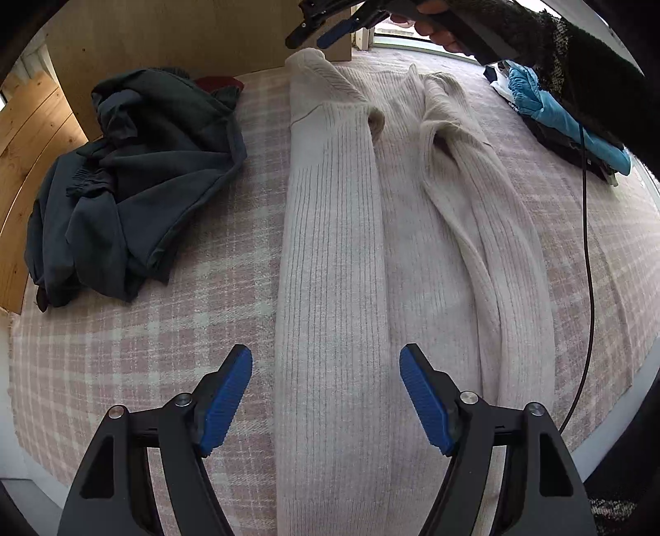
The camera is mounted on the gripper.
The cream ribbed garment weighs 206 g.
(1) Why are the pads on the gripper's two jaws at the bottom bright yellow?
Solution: The pads on those jaws are actually blue, not yellow.
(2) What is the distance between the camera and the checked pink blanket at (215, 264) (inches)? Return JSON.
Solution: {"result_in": 7.4}
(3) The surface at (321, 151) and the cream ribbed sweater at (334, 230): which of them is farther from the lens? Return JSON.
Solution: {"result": "surface at (321, 151)"}
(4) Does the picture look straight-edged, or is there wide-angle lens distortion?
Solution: There is clear wide-angle distortion, with the edges of the scene curving around the frame.
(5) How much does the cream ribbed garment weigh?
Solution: The cream ribbed garment weighs 206 g.
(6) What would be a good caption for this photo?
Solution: Gripper over laundry on a plaid-covered surface
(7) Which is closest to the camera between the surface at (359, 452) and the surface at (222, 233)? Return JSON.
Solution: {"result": "surface at (359, 452)"}
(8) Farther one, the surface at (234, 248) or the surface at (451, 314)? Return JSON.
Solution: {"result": "surface at (234, 248)"}
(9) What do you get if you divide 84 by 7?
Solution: 12
